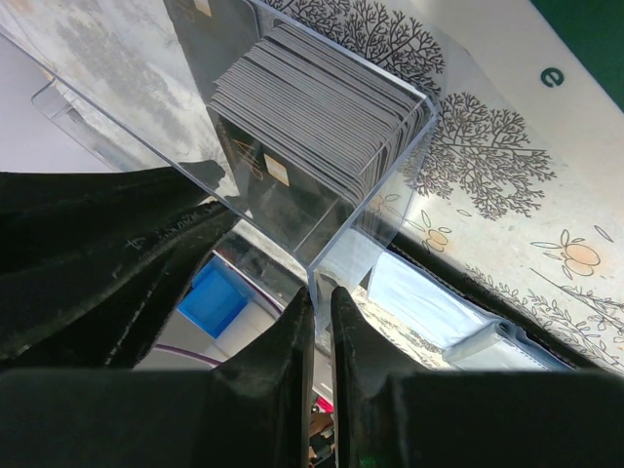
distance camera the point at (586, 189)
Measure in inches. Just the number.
4.3
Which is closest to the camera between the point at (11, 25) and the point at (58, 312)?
point at (58, 312)
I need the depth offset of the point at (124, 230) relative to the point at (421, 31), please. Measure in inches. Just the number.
1.3
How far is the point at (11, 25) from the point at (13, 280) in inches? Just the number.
18.0
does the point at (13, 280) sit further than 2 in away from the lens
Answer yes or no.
yes
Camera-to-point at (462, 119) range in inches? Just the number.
4.7
